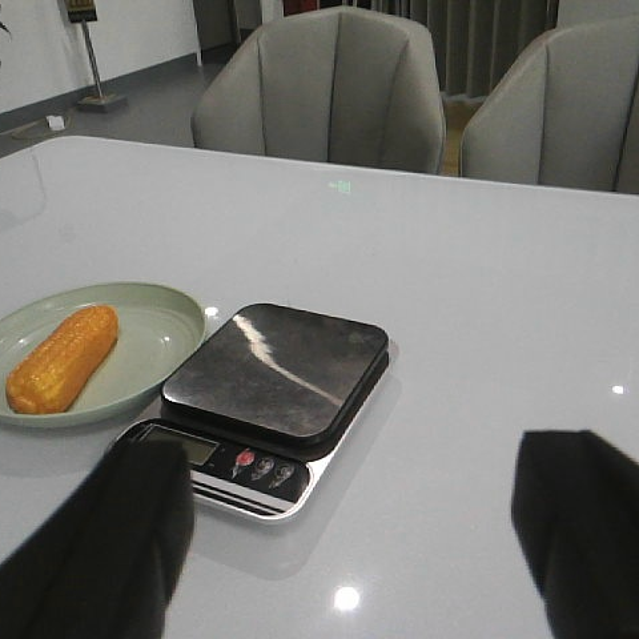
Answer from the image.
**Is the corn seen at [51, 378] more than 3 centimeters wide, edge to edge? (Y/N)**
Y

